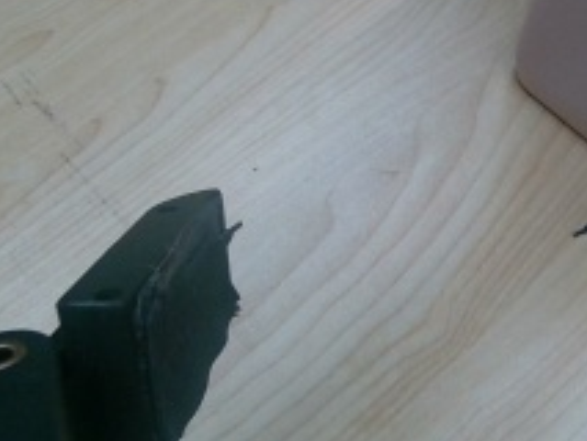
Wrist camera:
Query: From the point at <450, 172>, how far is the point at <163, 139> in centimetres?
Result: 12.5 centimetres
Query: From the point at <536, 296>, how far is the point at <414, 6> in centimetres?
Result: 15.7 centimetres
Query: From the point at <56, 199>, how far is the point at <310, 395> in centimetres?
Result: 13.2 centimetres
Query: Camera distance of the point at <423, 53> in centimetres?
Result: 28.2 centimetres
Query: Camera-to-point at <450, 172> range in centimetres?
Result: 25.3 centimetres
